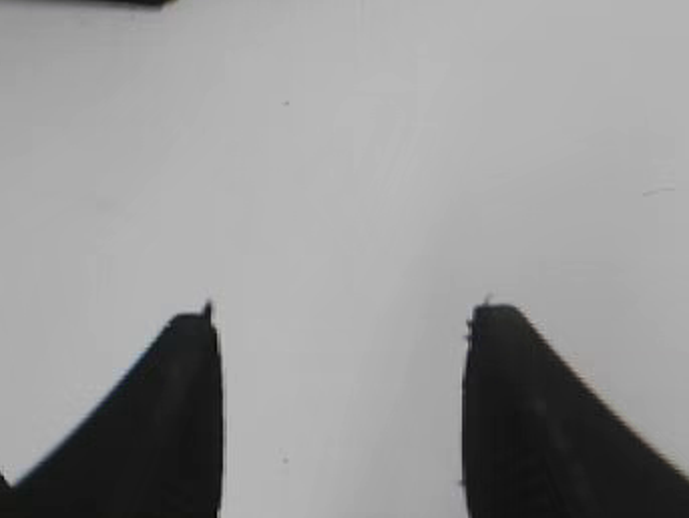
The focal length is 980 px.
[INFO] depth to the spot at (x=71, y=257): 36.2 centimetres
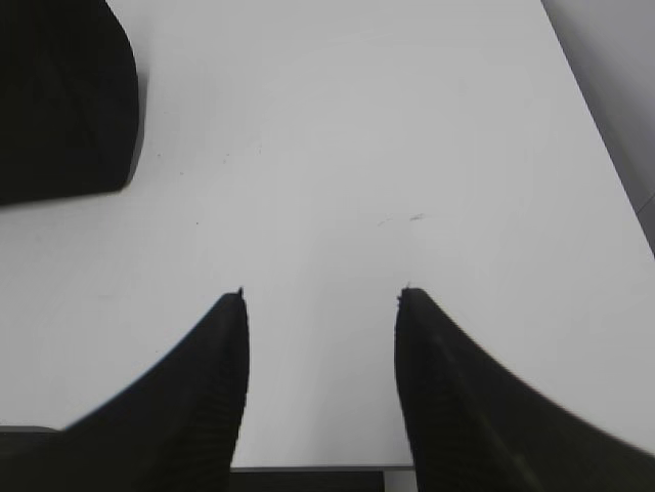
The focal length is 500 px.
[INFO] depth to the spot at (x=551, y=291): 36.4 centimetres
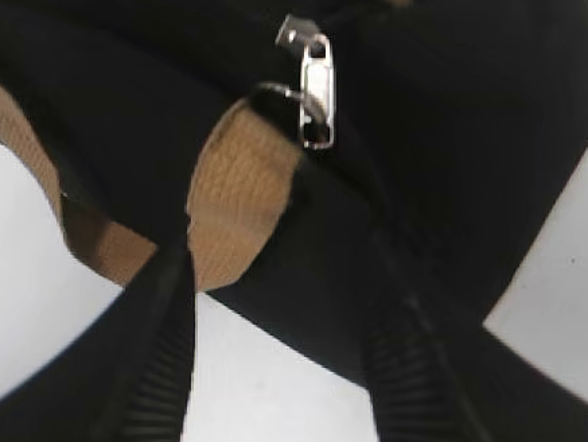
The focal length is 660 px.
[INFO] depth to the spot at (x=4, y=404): 7.3 centimetres
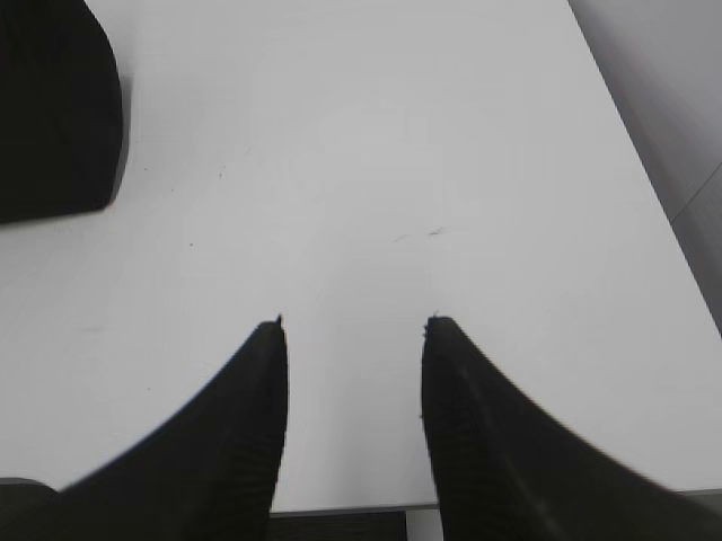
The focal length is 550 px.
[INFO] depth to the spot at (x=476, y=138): 45.1 centimetres
